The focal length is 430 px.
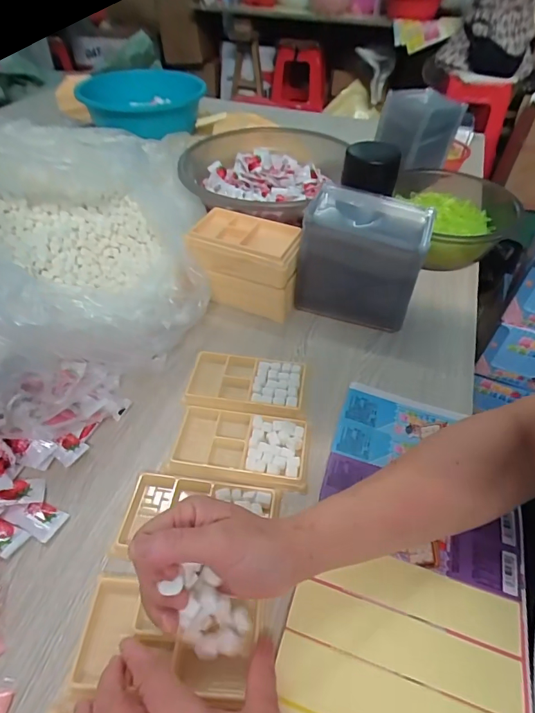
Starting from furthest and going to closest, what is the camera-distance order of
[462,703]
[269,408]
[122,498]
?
[269,408], [122,498], [462,703]

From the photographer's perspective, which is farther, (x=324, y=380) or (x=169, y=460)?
(x=324, y=380)

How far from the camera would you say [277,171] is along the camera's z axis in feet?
2.532

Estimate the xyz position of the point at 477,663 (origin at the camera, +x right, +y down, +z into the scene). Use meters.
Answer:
(0.152, 0.222, 0.307)

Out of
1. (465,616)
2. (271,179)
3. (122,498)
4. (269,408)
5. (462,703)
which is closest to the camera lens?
(462,703)

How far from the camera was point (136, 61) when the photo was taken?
1.499 meters

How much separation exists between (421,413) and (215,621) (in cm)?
28.3

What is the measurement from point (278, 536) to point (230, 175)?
658 mm

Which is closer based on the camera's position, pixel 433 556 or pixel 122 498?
pixel 433 556

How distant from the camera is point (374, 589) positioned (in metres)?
0.335

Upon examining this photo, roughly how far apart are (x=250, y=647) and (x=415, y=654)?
11.9 cm

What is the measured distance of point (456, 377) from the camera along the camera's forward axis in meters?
0.520

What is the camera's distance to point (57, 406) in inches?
17.00

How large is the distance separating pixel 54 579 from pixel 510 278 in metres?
0.882

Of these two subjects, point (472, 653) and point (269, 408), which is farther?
point (269, 408)

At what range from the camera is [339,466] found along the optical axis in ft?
1.356

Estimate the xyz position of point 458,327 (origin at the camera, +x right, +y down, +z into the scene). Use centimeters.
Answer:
(25.3, -3.8, 56.4)

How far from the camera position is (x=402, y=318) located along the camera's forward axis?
20.82 inches

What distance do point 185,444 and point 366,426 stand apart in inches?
7.35

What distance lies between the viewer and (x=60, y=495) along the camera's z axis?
39.3cm

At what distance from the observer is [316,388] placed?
475mm

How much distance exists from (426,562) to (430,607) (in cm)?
3.5

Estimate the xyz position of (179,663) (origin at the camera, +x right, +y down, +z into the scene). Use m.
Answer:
(-0.062, 0.215, 0.299)
